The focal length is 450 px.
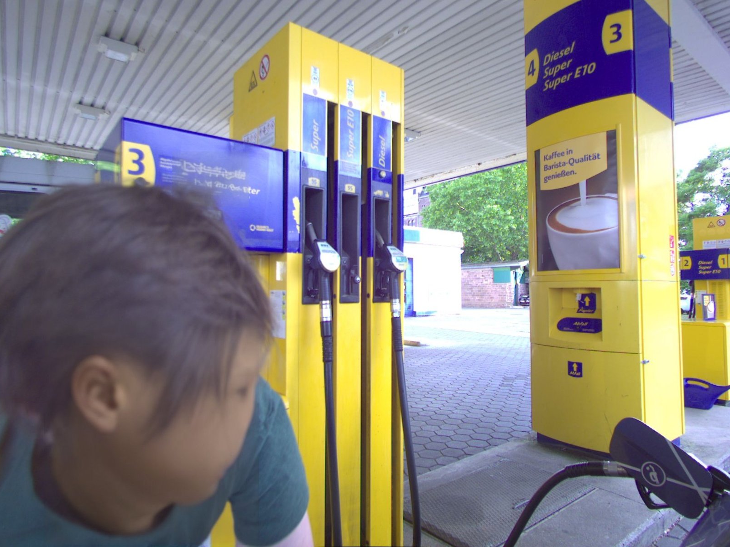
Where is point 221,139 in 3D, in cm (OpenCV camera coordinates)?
(-41, -37, 129)

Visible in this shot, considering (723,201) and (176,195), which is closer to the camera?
(176,195)

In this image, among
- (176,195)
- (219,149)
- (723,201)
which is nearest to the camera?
(176,195)

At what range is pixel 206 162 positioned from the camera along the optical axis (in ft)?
4.18

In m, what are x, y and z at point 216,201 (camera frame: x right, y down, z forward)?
(-0.42, -0.19, 1.26)

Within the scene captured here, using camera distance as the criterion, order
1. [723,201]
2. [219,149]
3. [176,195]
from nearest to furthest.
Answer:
[176,195], [219,149], [723,201]

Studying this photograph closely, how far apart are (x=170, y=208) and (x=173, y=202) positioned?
2 cm

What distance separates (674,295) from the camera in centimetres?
359

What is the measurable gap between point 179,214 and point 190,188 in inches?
3.2

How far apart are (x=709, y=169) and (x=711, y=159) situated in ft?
10.1

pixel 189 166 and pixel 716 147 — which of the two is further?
pixel 716 147

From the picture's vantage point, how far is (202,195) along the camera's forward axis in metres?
1.25

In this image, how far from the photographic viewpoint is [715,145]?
22949 mm

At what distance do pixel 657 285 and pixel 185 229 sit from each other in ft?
11.3

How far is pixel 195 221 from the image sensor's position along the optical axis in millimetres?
1229

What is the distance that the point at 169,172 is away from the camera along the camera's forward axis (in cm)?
122

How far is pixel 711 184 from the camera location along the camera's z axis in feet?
75.9

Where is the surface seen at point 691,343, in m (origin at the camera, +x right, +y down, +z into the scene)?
(3.80, 0.79, 5.25)

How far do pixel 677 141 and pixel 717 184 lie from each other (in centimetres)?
2819

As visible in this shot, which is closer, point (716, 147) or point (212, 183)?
point (212, 183)

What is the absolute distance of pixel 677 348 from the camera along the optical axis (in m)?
5.40

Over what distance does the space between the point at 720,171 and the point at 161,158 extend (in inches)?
1147

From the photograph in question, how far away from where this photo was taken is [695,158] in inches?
911
